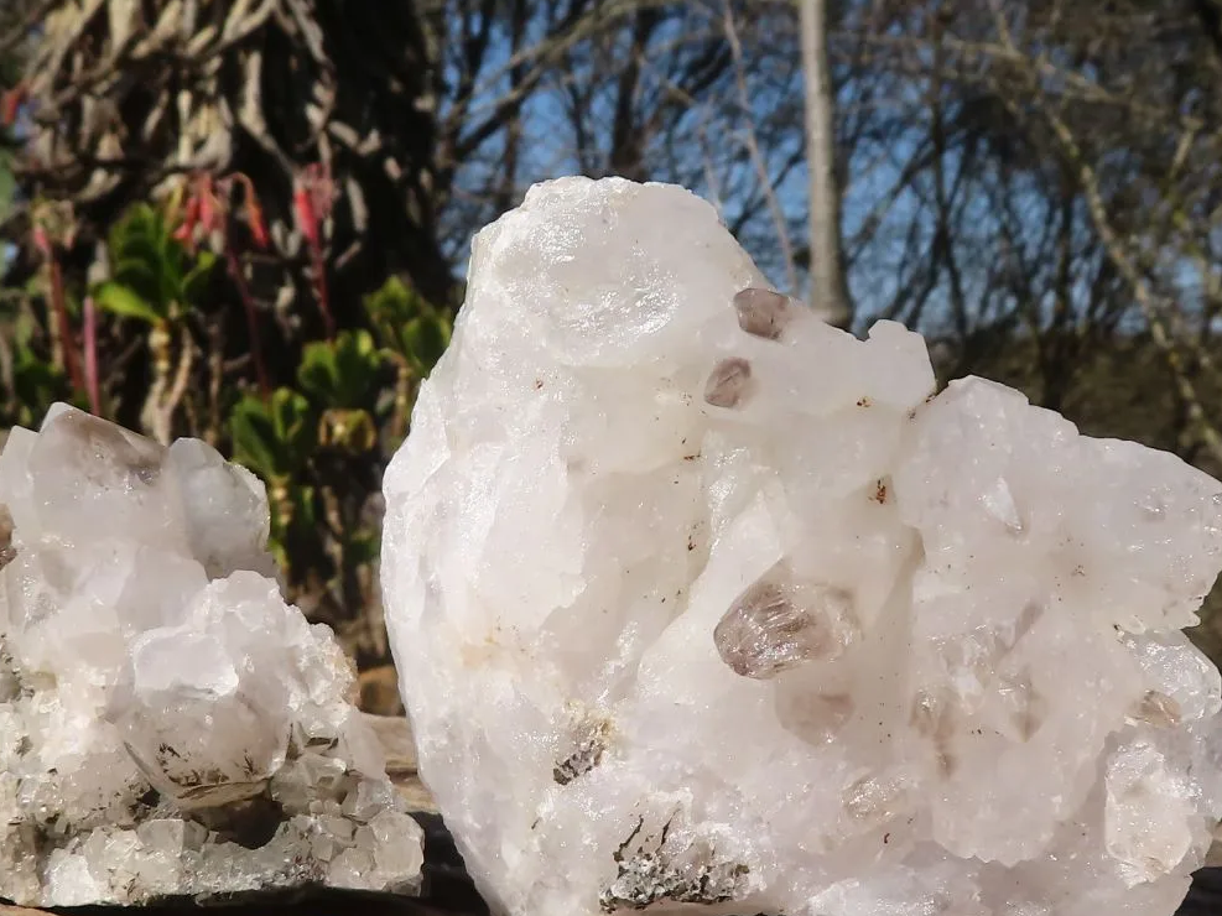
If I'm looking through this camera, how far away is the mineral specimen near <788, 618> in meters?

The camera is 0.275m from the mineral specimen near <788, 618>.

